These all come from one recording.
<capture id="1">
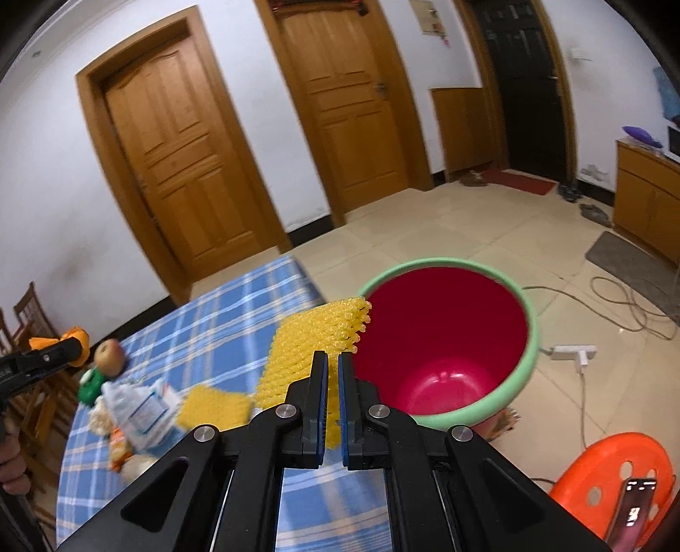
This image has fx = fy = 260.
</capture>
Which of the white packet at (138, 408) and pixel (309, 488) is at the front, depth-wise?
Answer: Pretty sure it's pixel (309, 488).
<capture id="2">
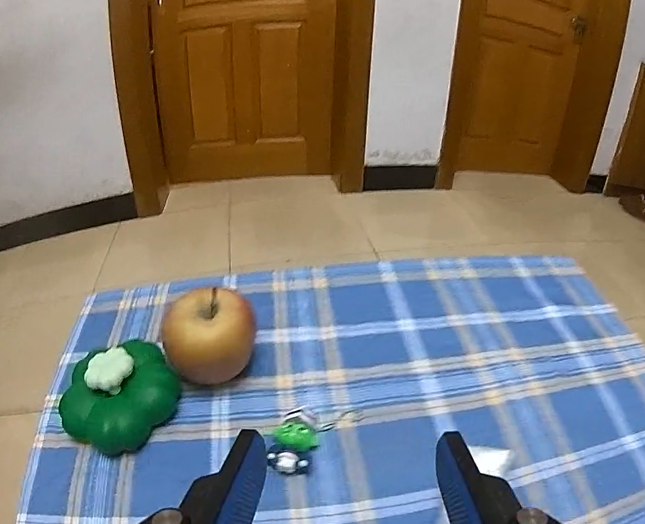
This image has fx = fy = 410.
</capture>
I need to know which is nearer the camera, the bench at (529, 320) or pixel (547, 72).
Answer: The bench at (529, 320), it seems.
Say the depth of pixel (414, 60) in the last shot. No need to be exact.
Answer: Looks like 153 centimetres.
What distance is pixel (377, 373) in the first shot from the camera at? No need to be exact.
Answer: Pixel (377, 373) in the first shot sits about 41 centimetres away.
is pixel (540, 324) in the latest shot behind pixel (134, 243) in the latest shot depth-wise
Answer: No.
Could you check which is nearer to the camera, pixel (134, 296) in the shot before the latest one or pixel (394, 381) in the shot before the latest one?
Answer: Pixel (394, 381) in the shot before the latest one sits closer.
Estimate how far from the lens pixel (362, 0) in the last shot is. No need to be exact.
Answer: That's 136 centimetres.
